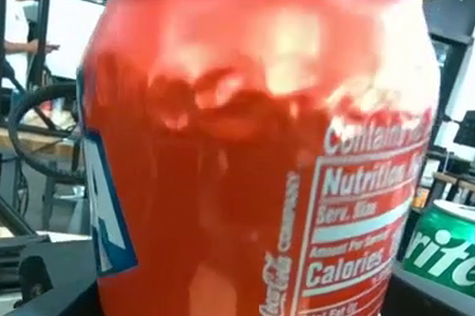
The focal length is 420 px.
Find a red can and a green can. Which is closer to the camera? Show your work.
Red can: at (259, 95), depth ≈ 5.7 cm
Green can: at (456, 246), depth ≈ 30.8 cm
Comparison: 5.7 < 30.8
Answer: red can
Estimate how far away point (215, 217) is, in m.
0.06
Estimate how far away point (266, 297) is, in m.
0.07
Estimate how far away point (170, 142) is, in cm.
6.1
